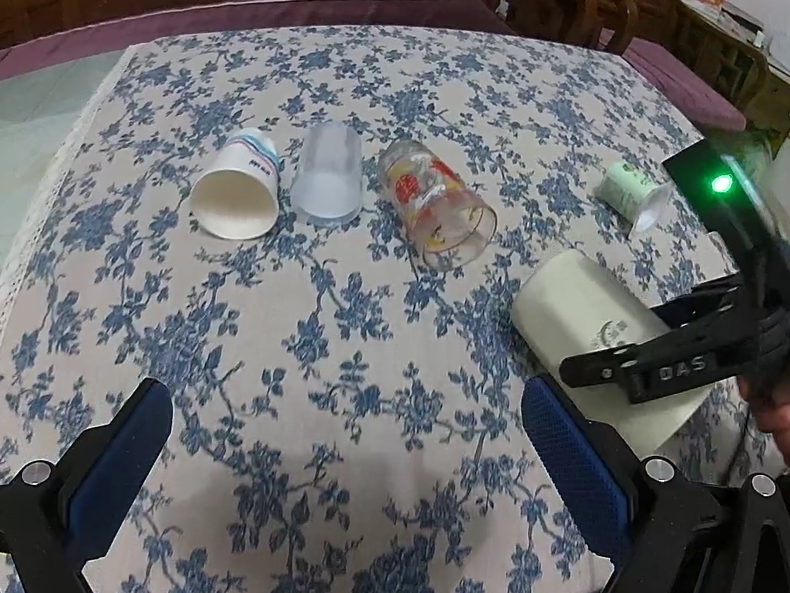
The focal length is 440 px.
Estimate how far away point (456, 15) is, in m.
1.054
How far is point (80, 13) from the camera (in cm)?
108.4
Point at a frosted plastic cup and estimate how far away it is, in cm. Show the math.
Location: (329, 184)
Edge pixels: (296, 171), (361, 173)
Size in the image = √((361 - 296)² + (173 - 171)²) = 65 px
Actual size ≈ 5.4 cm
Depth = focal length · actual size / size in the image = 440 · 5.4 / 65 = 36.6 cm
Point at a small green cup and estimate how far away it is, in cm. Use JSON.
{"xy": [631, 191], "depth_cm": 36.0}
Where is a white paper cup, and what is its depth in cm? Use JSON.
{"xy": [239, 194], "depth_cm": 33.0}
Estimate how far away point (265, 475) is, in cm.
23.5
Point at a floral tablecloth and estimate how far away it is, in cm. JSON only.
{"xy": [349, 343], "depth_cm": 29.8}
